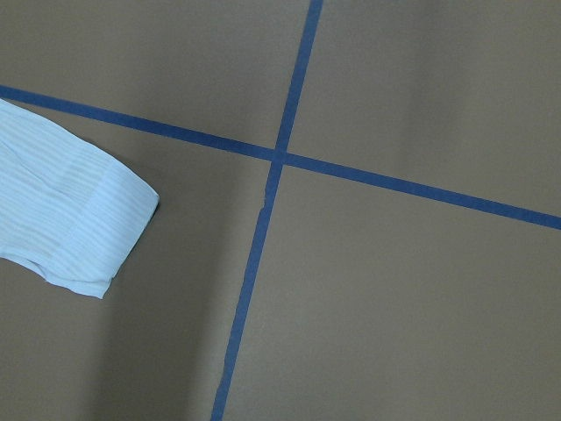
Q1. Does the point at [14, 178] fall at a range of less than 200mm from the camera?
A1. no

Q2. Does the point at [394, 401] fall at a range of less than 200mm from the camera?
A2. no

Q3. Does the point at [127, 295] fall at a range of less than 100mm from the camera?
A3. no

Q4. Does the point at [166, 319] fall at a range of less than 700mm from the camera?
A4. yes

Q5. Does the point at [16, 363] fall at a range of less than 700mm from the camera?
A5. yes

